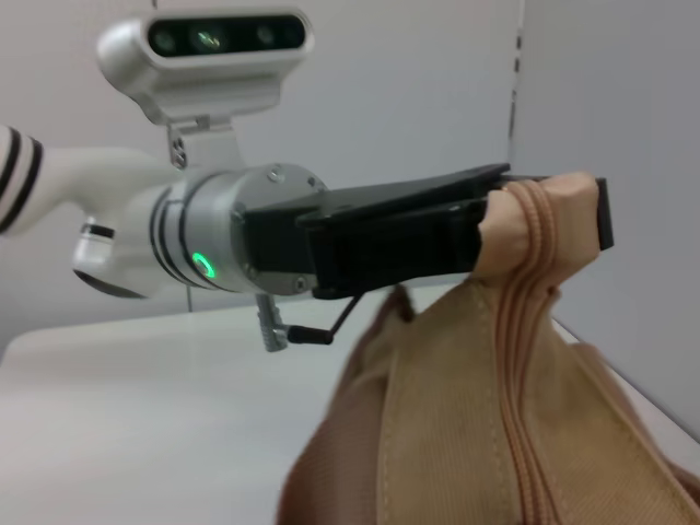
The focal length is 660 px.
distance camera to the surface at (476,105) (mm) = 789
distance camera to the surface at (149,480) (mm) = 520
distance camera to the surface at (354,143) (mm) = 771
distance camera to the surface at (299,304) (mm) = 812
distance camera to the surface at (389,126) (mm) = 773
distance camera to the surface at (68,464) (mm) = 538
